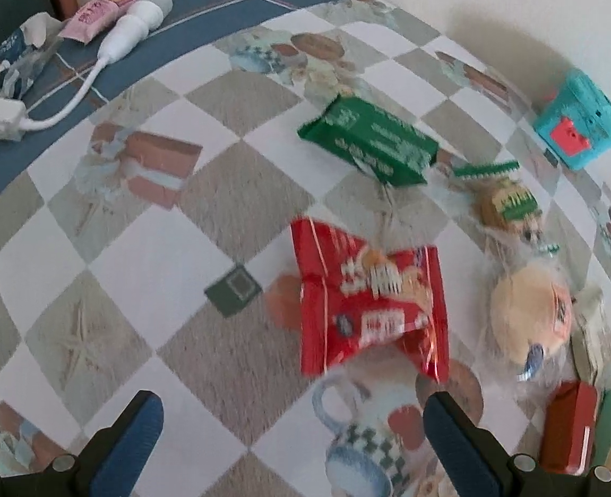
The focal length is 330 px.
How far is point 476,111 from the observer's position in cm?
26.6

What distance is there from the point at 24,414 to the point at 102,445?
0.126m

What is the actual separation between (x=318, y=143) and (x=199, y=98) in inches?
3.84

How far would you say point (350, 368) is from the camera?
156mm

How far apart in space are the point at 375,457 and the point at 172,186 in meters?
0.191

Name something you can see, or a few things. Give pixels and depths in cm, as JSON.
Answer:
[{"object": "red snack bag", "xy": [367, 300], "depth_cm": 12.8}, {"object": "green packet", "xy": [367, 143], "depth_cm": 18.4}]

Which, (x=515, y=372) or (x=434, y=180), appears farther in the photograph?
(x=434, y=180)

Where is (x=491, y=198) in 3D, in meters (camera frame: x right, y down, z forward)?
(0.126, -0.039, 0.196)

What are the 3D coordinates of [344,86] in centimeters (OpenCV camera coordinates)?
(3.2, -13.3, 24.2)

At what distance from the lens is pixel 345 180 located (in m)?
0.202

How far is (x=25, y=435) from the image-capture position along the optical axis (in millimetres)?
110

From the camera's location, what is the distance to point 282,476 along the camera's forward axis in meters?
0.129

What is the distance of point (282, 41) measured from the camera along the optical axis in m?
0.261

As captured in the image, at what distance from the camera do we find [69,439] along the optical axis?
0.116m

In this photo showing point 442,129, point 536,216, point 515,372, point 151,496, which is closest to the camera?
point 151,496

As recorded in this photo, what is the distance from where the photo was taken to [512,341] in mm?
148

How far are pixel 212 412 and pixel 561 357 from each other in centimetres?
20.0
